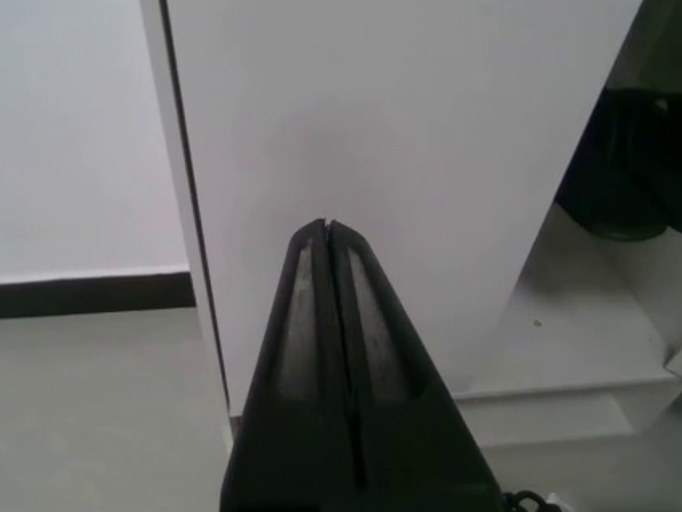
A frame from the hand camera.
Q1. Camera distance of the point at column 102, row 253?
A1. The depth is 66.3 cm.

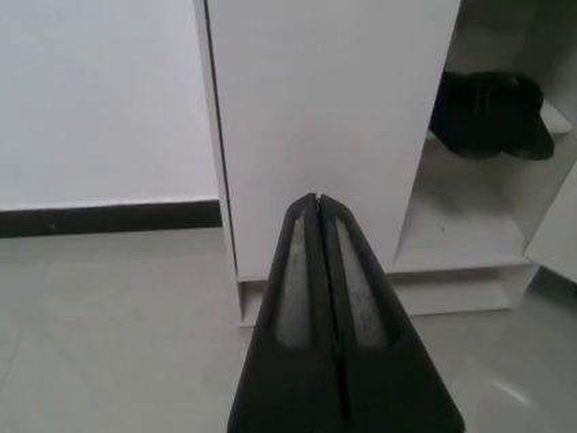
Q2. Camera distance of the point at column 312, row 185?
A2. The depth is 55.3 cm.

